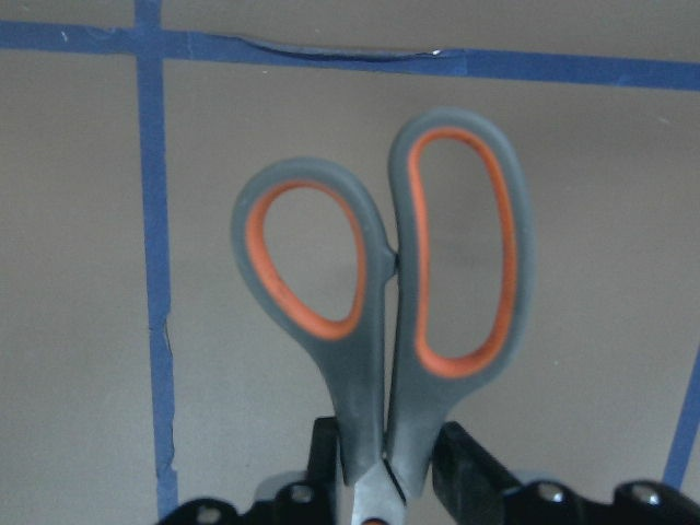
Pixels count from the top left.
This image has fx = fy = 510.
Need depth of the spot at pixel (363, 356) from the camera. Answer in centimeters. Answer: 13.6 cm
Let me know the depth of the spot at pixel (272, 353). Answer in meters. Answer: 0.222 m
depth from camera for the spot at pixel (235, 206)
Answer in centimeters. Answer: 18.5 cm
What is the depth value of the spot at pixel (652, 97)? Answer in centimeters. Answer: 19.2 cm
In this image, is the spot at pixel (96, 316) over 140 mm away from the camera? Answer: yes
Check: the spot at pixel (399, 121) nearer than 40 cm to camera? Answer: yes
